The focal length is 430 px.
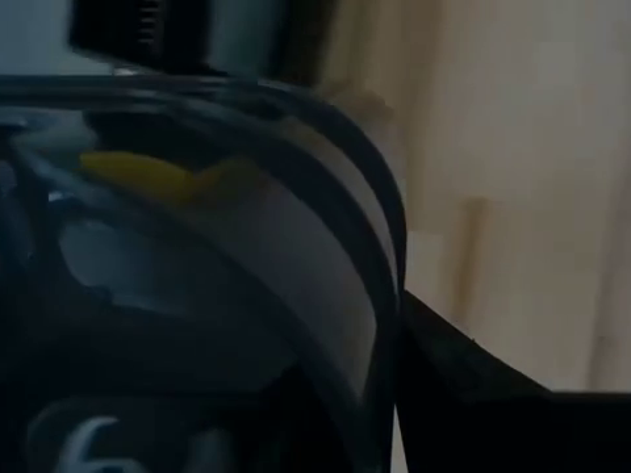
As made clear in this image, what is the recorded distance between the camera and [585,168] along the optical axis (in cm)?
23.5

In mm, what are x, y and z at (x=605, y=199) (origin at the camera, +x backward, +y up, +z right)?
(-232, 22, 167)

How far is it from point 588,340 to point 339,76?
0.784 ft

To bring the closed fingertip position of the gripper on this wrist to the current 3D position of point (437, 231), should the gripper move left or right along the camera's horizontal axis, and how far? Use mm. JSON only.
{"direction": "right", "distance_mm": 64}

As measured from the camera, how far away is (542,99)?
244 mm

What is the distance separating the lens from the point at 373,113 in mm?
297

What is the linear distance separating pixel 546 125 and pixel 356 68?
132mm

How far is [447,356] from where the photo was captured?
2.70 inches

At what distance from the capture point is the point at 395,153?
11.51 inches

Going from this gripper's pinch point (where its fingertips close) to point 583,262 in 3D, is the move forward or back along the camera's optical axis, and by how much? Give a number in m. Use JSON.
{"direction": "forward", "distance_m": 0.132}

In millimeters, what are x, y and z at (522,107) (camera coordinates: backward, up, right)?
(-249, 79, 126)

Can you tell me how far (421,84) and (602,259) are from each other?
0.511 ft

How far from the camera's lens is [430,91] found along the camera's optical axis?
275mm

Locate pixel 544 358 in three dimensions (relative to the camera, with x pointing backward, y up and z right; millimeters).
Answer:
(-255, -76, 144)

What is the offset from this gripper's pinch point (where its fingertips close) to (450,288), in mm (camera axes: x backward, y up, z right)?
(-173, -15, 73)

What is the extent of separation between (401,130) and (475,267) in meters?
0.104

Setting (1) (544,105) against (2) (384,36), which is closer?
(1) (544,105)

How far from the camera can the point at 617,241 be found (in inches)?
9.09

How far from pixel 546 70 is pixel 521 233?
0.321 ft

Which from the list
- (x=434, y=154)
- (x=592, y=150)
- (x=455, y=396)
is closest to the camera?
(x=455, y=396)

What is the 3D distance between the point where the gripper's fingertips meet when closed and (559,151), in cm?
19.6

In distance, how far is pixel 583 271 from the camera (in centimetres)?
24.1

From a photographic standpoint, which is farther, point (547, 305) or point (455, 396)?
point (547, 305)

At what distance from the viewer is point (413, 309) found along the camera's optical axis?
0.296 ft

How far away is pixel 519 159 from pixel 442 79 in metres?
0.072

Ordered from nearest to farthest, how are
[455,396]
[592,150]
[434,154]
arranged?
[455,396] → [592,150] → [434,154]
